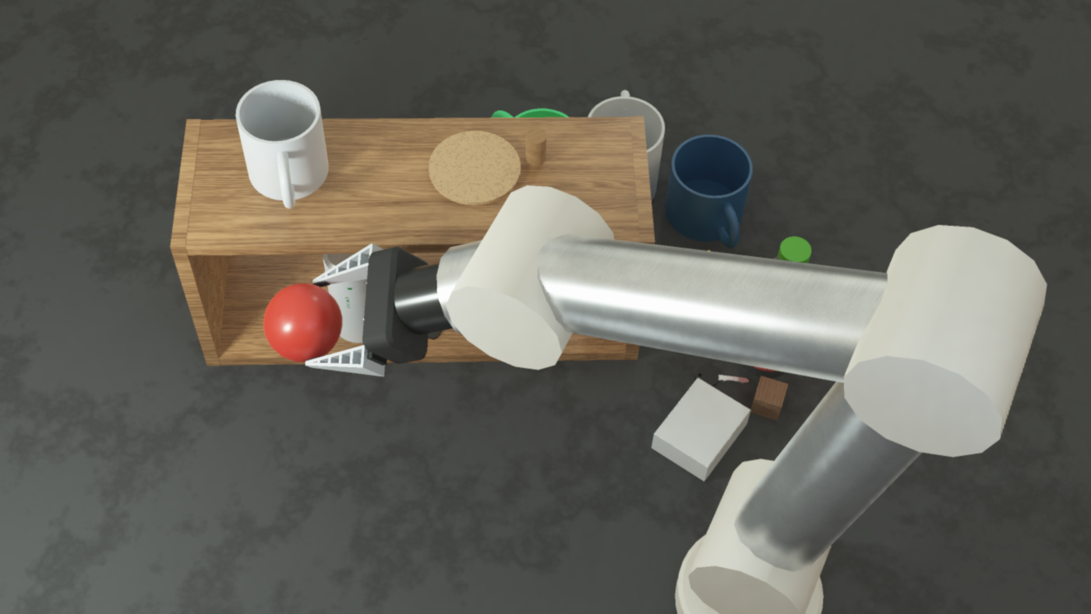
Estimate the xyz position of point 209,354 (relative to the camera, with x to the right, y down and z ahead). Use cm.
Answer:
(-34.9, 4.9, 155.8)

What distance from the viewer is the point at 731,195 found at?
5.310 feet

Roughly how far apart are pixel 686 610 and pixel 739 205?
0.471 m

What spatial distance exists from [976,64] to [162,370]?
1034 millimetres

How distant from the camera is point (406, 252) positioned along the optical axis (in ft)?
4.362

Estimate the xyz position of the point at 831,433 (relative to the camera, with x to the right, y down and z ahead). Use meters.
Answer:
(0.208, 0.092, 1.092)

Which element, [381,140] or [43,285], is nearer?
[381,140]

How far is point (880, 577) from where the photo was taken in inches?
57.68

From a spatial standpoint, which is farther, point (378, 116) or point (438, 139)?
point (378, 116)

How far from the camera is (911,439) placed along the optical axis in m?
1.004

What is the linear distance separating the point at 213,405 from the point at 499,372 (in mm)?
297

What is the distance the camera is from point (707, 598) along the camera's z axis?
1.338m

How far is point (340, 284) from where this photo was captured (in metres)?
1.486

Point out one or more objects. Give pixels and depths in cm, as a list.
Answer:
- cylinder [535, 146]: 144.0 cm
- mug [708, 177]: 172.2 cm

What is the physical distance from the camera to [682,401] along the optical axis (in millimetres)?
1532

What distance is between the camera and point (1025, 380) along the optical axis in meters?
1.594

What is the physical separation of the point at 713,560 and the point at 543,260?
12.05 inches

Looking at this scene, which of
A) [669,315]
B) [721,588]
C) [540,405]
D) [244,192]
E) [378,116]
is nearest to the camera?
[669,315]
